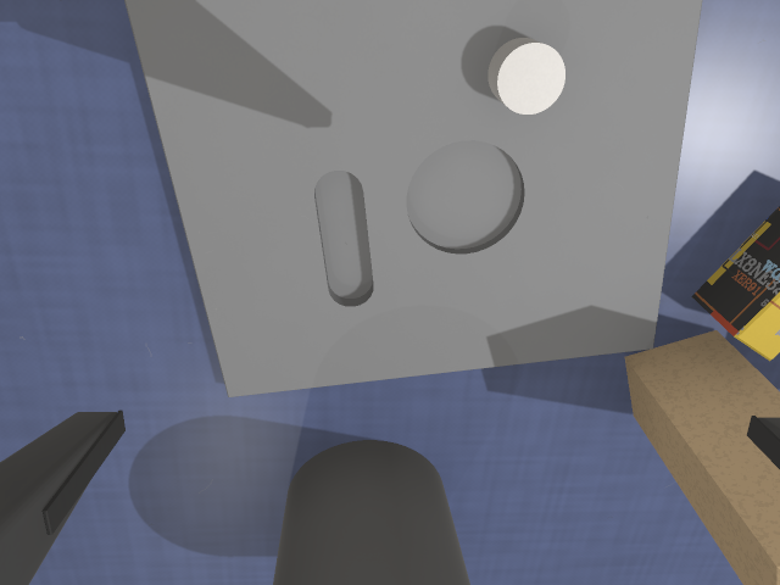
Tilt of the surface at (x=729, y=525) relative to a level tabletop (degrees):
90 degrees
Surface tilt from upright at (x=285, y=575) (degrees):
3 degrees
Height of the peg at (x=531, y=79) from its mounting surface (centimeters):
1.3 centimeters
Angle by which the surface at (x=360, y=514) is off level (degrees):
87 degrees
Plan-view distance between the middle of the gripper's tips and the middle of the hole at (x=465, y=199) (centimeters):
2.5 centimeters
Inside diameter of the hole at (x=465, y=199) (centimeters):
4.0 centimeters
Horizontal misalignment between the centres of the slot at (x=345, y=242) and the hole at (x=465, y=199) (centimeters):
4.3 centimeters
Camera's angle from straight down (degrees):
28 degrees
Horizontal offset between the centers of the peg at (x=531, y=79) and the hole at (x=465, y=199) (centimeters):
4.3 centimeters
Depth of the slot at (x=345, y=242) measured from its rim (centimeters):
0.6 centimeters
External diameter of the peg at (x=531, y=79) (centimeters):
2.0 centimeters
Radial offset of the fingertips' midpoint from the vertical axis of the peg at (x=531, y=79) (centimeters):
5.7 centimeters
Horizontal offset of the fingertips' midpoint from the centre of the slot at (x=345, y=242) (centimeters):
2.0 centimeters
